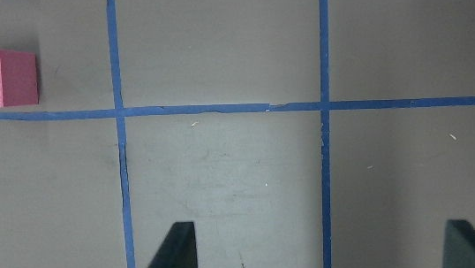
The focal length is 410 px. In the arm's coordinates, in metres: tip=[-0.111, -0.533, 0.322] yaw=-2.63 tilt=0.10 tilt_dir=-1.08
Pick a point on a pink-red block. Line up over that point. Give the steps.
Pink-red block: pixel (18, 72)
Where the gripper would land: (306, 133)
Error right in the picture ≈ -0.316 m
Error up in the picture ≈ 0.075 m
Picture right, in the arm's axes = (cos(yaw), sin(yaw)) = (cos(-2.63), sin(-2.63)) = (-0.872, -0.490)
Picture up, in the arm's axes = (-sin(yaw), cos(yaw)) = (0.490, -0.872)
Move = error right × picture right + error up × picture up = -0.316 × (-0.872, -0.490) + 0.075 × (0.490, -0.872) = (0.312, 0.089) m
Target = tip + move = (-0.111, -0.533) + (0.312, 0.089) = (0.201, -0.444) m
Distance to move = √(0.312² + 0.089²) = 0.324 m
Lined up already (within 0.02 m)? 0.324 ≥ 0.02, so no
